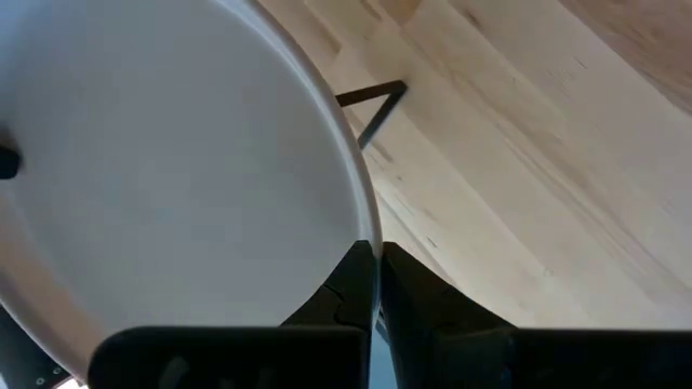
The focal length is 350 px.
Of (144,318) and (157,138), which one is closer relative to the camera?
(157,138)

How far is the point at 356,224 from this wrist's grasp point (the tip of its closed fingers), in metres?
0.013

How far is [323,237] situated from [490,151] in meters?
0.210

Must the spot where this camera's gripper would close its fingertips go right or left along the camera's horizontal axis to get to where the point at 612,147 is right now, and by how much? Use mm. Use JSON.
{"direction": "right", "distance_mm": 164}

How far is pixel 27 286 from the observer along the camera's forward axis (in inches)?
6.46

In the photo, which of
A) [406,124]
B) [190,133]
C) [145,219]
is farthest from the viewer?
[406,124]

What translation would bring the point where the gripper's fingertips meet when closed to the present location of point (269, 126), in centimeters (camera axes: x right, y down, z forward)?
(-3.6, -4.2, 0.6)

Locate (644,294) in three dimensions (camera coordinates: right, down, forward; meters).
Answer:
(0.212, 0.069, 0.248)

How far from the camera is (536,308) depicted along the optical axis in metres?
0.307

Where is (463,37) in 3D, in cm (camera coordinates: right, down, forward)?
(8.7, -12.1, 26.3)

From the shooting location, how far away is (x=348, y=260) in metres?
0.089

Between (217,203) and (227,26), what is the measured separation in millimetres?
66

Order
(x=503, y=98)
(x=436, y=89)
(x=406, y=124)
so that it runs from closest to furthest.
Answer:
1. (x=503, y=98)
2. (x=436, y=89)
3. (x=406, y=124)

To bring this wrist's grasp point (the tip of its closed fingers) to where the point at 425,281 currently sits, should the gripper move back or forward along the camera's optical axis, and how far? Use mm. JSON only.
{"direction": "back", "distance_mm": 32}

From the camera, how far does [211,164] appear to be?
134 mm

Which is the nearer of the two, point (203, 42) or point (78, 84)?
point (203, 42)

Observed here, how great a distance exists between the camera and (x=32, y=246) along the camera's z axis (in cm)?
16.4

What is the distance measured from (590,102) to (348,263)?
0.737ft

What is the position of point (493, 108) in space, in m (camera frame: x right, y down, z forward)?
(0.112, -0.069, 0.268)

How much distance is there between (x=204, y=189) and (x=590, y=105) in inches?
9.44

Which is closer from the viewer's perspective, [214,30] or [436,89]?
[214,30]

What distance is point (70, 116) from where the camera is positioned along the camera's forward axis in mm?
142

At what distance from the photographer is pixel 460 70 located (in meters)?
0.274

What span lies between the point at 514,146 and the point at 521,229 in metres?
0.071

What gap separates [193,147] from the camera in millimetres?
134

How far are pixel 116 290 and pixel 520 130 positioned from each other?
276mm

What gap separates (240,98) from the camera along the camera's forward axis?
11.6cm
